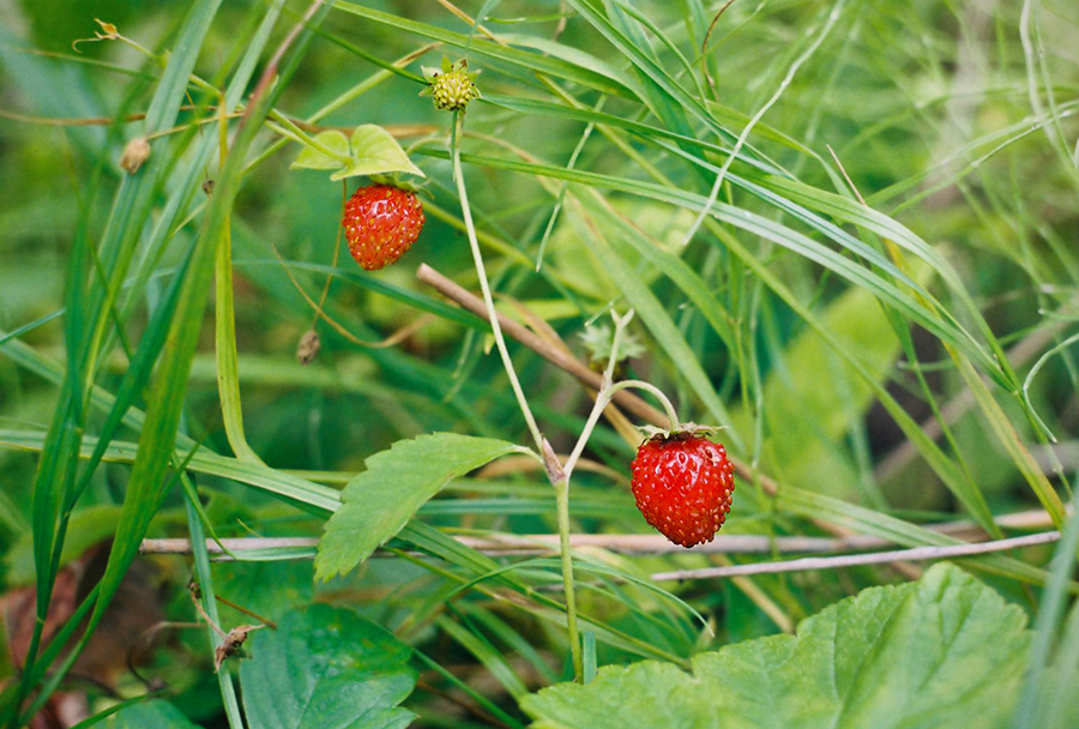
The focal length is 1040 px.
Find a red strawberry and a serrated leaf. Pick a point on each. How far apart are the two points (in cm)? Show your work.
Red strawberry: at (682, 486), depth ≈ 13.0 cm
Serrated leaf: at (397, 493), depth ≈ 12.3 cm
Offset in the image plane ≈ 3.5 cm
Depth offset = 13.0 − 12.3 = 0.7 cm
Straight-line distance = √(offset in the image plane² + depth offset²) = √(3.5² + 0.7²) = 3.6 cm
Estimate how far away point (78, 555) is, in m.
0.17
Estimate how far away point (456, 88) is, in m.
0.13
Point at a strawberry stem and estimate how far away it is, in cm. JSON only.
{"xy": [517, 390], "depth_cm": 12.9}
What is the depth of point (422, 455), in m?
0.13
